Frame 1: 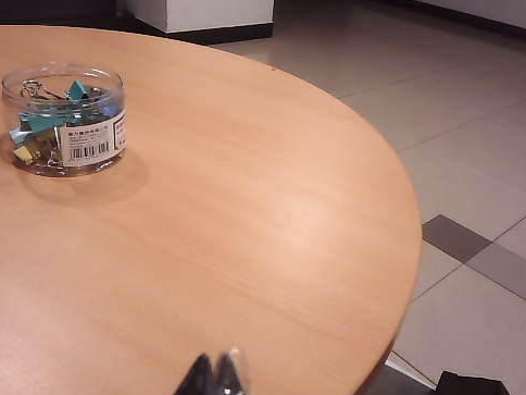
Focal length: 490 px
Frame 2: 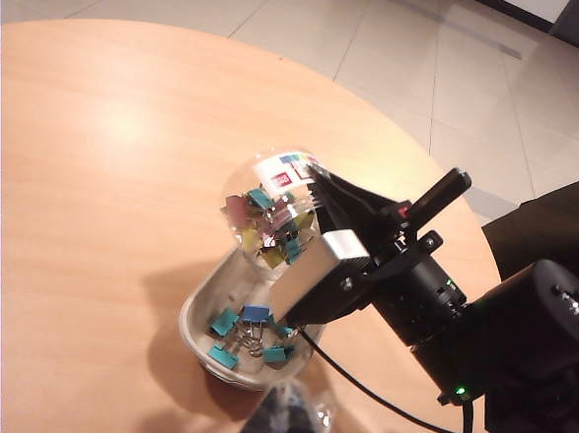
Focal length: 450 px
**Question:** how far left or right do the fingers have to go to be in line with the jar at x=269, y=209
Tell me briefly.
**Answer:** Estimate: 34 millimetres left.

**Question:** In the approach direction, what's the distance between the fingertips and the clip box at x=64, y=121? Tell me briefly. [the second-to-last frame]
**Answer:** Approximately 301 millimetres.

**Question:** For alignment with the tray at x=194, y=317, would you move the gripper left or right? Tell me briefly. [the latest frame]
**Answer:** Left.

